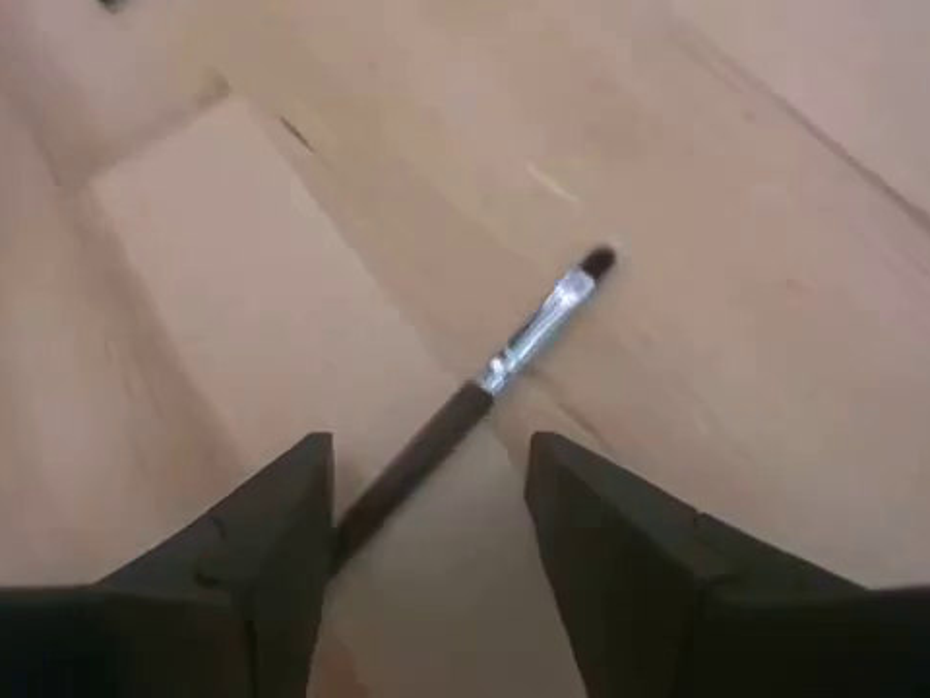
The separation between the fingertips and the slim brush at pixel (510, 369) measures 2 centimeters.
